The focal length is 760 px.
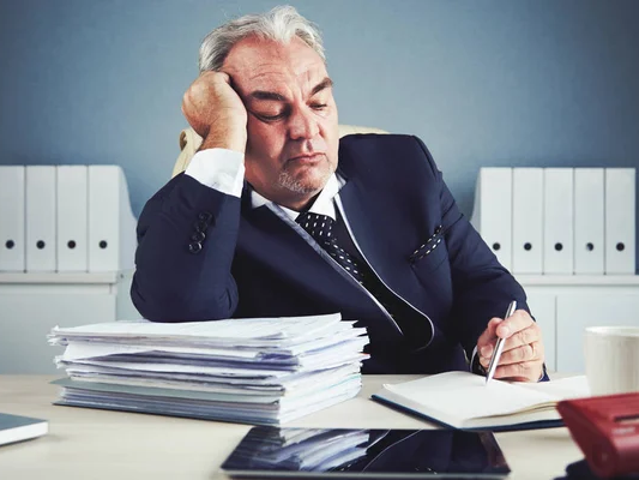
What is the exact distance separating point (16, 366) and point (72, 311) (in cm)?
29

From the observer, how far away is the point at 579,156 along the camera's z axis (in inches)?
128

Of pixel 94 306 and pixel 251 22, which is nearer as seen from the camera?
pixel 251 22

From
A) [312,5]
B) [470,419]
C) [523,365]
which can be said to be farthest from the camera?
[312,5]

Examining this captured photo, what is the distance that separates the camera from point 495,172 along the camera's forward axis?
2.86 m

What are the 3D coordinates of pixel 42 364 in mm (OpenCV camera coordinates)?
(-1013, 454, 2799)

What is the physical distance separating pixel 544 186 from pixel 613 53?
82 centimetres

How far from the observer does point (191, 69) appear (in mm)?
3290

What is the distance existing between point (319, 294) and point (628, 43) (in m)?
2.45

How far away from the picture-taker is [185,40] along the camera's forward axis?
3.29 metres

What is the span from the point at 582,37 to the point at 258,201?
231cm

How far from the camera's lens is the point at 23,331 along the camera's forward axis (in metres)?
2.80

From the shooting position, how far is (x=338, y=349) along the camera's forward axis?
94 centimetres

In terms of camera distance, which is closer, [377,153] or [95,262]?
[377,153]

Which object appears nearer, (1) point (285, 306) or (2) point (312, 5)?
(1) point (285, 306)

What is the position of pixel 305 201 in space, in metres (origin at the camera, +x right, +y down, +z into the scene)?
(-0.03, -0.08, 1.50)

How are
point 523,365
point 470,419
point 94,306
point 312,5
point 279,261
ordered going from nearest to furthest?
point 470,419
point 523,365
point 279,261
point 94,306
point 312,5

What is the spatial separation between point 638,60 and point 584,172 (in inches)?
28.9

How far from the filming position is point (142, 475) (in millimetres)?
658

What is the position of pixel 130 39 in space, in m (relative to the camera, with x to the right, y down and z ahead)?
(-0.81, -0.86, 3.28)

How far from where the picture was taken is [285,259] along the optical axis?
139cm

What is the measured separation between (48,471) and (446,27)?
9.62ft

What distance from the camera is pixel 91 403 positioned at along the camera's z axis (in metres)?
0.94
